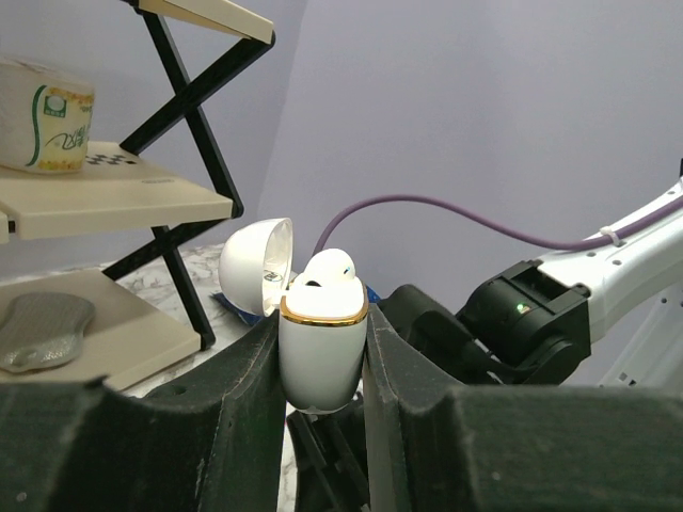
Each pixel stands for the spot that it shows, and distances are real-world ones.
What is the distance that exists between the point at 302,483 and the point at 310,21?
89.1 cm

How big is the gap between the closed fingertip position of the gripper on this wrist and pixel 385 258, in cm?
74.1

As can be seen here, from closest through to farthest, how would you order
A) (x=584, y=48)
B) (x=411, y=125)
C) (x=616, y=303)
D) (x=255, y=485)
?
(x=255, y=485) < (x=616, y=303) < (x=584, y=48) < (x=411, y=125)

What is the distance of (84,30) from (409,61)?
536mm

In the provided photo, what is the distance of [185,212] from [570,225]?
1.974ft

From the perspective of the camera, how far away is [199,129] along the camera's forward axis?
53.8 centimetres

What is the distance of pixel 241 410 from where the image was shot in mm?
69

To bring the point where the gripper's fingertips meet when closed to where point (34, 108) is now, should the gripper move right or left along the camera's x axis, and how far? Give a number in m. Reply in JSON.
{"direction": "left", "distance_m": 0.289}

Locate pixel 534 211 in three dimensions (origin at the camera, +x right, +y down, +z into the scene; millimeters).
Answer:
(328, -86, 720)

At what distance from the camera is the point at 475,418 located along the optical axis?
33mm

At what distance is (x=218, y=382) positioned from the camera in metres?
0.081

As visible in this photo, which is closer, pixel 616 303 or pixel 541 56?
pixel 616 303

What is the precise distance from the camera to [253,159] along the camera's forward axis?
96.1 centimetres

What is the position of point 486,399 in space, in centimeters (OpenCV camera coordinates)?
(1.2, 1.1, 3.4)

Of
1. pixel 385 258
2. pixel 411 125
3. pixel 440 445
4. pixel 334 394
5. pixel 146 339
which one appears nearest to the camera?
pixel 440 445

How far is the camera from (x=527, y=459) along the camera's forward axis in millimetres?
31

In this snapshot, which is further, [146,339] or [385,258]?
[385,258]

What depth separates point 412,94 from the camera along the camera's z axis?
0.799 meters

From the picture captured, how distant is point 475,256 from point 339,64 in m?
0.484

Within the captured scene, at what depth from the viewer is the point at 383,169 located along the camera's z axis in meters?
0.855

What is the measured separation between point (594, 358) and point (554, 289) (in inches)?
20.27

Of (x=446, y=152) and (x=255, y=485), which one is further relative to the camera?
(x=446, y=152)

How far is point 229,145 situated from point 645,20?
29.30 inches

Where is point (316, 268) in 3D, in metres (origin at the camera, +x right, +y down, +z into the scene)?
(-0.008, 0.002, 0.127)

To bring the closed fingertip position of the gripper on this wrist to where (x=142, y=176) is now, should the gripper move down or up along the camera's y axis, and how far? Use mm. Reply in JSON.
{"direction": "up", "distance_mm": 123}

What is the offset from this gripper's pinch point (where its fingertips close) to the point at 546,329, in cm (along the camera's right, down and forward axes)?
(14.3, 2.7, 13.0)

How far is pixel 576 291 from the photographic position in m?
0.290
